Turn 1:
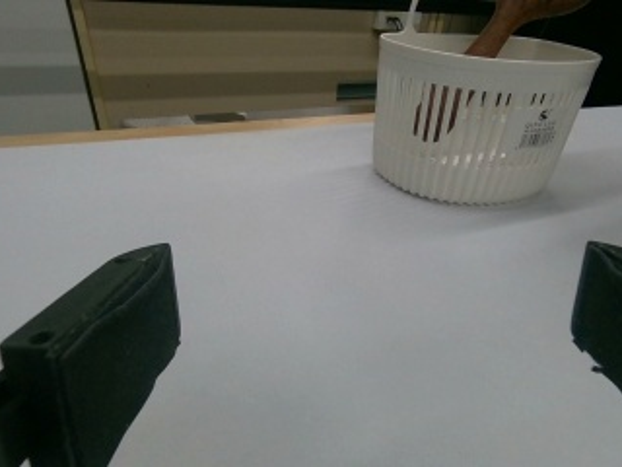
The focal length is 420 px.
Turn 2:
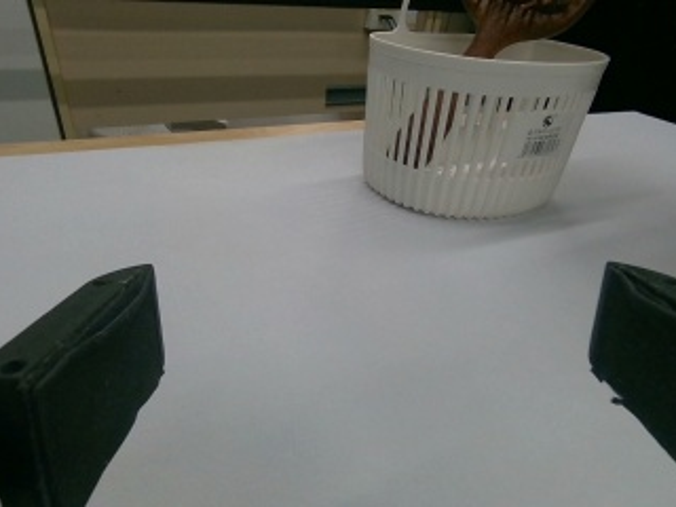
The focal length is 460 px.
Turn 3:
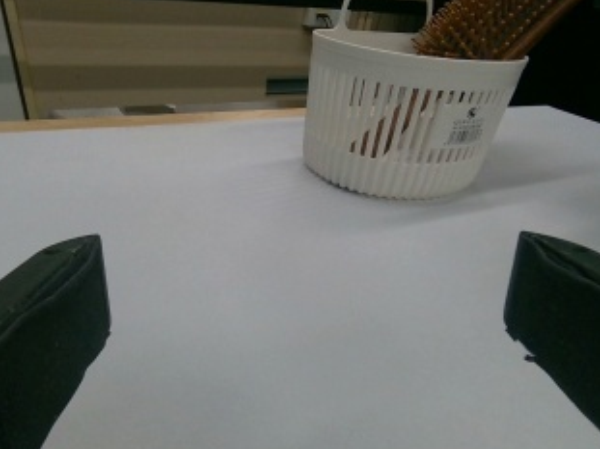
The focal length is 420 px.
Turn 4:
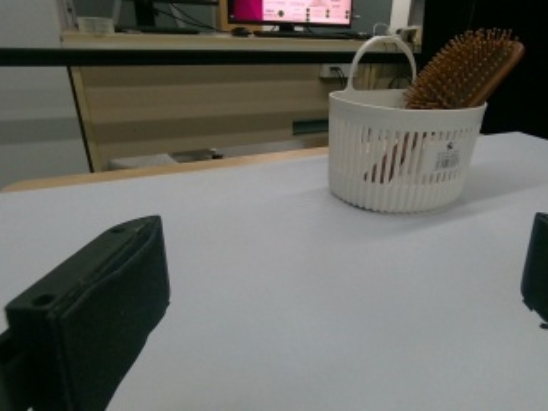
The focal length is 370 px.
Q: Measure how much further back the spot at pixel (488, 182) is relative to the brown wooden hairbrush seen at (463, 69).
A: 0.060m.
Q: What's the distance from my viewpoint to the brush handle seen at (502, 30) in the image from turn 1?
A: 0.304m.
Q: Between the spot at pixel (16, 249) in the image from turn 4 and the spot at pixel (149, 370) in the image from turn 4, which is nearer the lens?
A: The spot at pixel (149, 370) in the image from turn 4.
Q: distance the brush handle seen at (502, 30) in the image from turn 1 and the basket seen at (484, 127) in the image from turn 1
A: 0.097m.
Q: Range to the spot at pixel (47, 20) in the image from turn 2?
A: 1.095m.
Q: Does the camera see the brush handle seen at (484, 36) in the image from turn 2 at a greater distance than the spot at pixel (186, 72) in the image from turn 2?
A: No.
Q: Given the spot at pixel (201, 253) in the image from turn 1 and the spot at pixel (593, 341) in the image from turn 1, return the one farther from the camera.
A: The spot at pixel (201, 253) in the image from turn 1.
